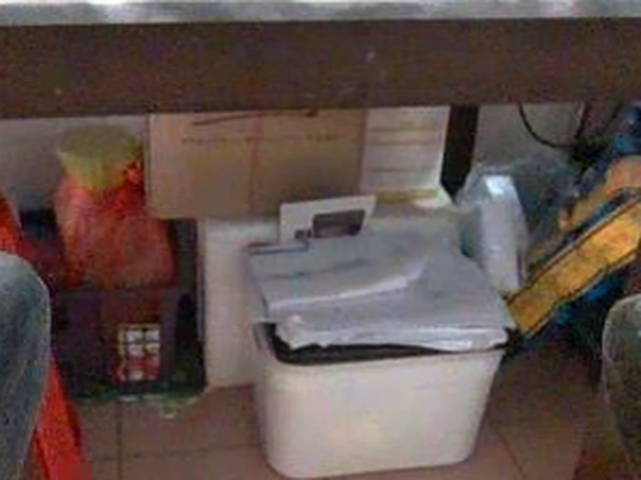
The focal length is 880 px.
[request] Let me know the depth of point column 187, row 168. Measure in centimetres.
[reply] Somewhere near 118.5 centimetres.
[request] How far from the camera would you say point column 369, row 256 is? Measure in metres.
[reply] Around 1.203 metres.
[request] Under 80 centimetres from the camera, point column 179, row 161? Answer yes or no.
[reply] no
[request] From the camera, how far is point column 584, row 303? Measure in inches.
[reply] Maybe 51.8 inches.
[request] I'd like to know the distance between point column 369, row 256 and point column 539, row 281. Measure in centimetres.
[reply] approx 25.6 centimetres
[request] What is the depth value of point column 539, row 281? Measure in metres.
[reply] The camera is 1.261 metres from point column 539, row 281.
